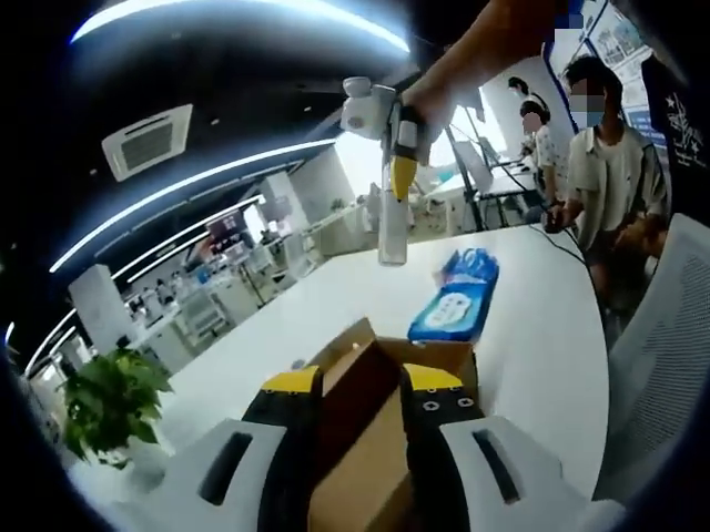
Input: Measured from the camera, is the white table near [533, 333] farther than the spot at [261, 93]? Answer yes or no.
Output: No.
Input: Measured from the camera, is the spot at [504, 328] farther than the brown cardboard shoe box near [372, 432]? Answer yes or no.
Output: Yes.
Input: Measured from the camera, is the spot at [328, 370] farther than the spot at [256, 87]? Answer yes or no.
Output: No.
